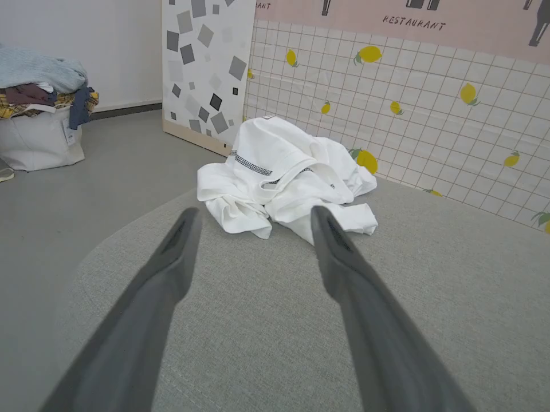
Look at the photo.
<question>Would you say the point at column 87, row 19 sits under 300 cm away from the camera?
1: No 2: Yes</question>
<answer>2</answer>
<question>Can you tell if the point at column 465, row 229 is more than 20 cm away from the camera?
1: No 2: Yes</question>
<answer>2</answer>
<question>How far is the point at column 376, row 27 from me, looking through this camera?
1: 19.3 cm 2: 188.0 cm 3: 41.2 cm 4: 88.0 cm</question>
<answer>4</answer>
<question>How far does the camera sit from the point at column 247, row 201?
1: 35.4 cm 2: 59.0 cm</question>
<answer>1</answer>
<question>Is the point at column 43, row 70 set back farther from the camera than the point at column 79, row 161?
1: Yes 2: No</question>
<answer>2</answer>
<question>how far away is the point at column 267, row 256 from the camera in this shot
1: 31.8 cm 2: 22.3 cm</question>
<answer>1</answer>
